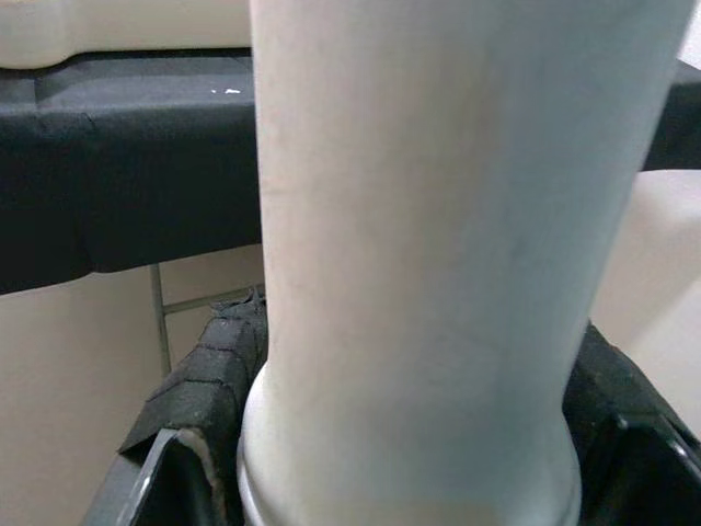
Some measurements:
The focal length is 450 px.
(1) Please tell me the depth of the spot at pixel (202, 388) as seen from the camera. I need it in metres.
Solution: 0.065
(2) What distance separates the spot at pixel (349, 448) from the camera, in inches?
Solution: 2.2
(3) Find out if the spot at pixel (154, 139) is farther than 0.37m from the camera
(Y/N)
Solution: N
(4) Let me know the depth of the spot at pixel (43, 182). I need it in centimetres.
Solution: 22.6
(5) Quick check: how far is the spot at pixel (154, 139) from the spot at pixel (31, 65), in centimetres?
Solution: 7.8
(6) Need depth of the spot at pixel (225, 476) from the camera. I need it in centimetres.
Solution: 6.3
